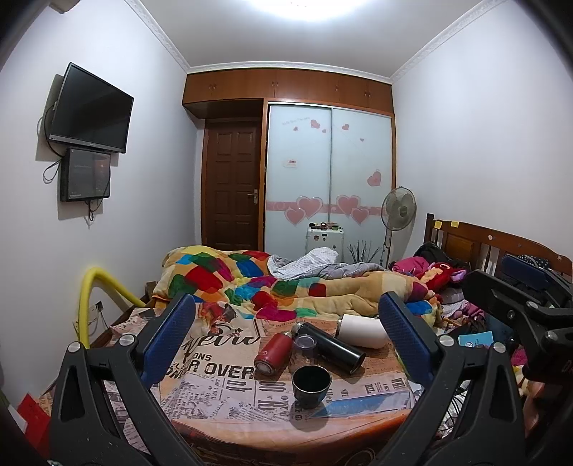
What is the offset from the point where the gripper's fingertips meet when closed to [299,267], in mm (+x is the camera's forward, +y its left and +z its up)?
(1189, -74, -182)

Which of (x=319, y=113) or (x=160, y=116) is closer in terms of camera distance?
(x=160, y=116)

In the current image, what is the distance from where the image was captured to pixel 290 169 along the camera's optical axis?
2353mm

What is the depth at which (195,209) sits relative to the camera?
116.43 inches

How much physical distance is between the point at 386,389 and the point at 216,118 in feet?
10.993

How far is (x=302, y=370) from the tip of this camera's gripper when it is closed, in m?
0.334

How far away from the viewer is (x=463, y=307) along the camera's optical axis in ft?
3.004

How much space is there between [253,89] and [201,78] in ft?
2.321

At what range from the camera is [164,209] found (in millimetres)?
2077

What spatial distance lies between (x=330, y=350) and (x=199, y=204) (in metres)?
2.907

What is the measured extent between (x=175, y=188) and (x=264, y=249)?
50.13 inches

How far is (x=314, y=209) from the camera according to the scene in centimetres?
242.2

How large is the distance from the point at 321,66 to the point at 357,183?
1501mm

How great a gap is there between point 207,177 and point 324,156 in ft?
5.366

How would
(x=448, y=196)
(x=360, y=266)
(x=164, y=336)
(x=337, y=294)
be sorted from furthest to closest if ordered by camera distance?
1. (x=448, y=196)
2. (x=360, y=266)
3. (x=337, y=294)
4. (x=164, y=336)

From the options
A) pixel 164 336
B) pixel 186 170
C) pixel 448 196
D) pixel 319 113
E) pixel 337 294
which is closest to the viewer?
pixel 164 336

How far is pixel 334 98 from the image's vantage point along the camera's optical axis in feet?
7.157

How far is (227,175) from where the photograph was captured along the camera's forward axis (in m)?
2.907

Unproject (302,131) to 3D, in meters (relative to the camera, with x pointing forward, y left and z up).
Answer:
(2.283, -0.164, 1.107)

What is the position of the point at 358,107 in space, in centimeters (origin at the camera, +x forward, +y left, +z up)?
(220.0, -83.2, 145.0)

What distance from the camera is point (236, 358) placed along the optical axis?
0.490 meters

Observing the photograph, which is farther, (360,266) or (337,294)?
(360,266)

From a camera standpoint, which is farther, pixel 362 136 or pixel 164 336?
pixel 362 136

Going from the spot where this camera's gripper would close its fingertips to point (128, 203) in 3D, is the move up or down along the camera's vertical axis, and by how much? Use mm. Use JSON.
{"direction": "up", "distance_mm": 253}

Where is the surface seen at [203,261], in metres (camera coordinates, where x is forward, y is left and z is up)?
(1.055, 0.425, -0.153)

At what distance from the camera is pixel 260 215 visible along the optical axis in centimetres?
239.0

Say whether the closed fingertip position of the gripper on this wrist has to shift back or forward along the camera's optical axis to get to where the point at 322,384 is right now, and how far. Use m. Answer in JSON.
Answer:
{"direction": "forward", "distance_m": 0.221}
